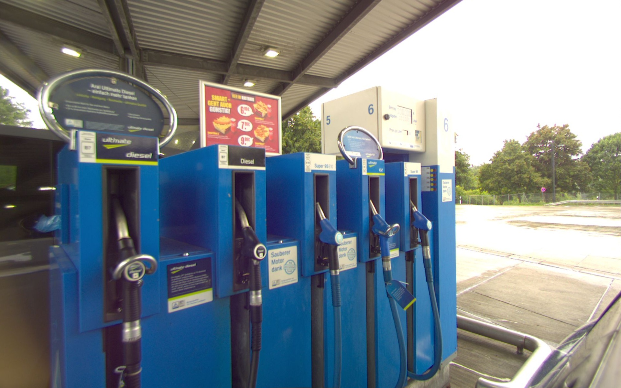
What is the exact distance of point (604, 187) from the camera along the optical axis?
1926 inches

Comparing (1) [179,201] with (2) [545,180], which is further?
(2) [545,180]

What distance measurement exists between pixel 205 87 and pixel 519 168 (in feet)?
187

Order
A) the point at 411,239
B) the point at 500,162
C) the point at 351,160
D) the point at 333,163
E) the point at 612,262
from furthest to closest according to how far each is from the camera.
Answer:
the point at 500,162 > the point at 411,239 > the point at 612,262 > the point at 351,160 > the point at 333,163

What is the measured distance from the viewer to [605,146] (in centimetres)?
4933

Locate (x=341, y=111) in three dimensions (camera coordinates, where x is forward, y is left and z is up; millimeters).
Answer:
(2122, -234, 503)

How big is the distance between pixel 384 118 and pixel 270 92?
66cm

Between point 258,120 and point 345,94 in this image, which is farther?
point 345,94

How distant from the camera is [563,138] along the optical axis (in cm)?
4768

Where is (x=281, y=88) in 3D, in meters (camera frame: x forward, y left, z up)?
(1.44, 0.11, 0.44)

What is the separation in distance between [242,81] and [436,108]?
1.42 metres

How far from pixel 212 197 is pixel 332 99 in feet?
3.41

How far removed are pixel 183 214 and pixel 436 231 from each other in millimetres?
10930

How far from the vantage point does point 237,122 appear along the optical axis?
145 centimetres

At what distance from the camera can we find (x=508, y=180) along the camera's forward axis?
164 feet

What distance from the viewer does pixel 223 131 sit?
138 centimetres

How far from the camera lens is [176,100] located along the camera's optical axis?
1082mm

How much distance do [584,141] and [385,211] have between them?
138ft

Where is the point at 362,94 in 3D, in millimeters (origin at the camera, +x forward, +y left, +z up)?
(1966, -343, 566)

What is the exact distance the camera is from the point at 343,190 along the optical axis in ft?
5.67

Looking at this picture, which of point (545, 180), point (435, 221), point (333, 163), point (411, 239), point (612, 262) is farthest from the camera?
point (545, 180)

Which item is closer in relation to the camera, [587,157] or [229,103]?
[229,103]

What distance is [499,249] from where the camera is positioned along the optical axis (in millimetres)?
8228
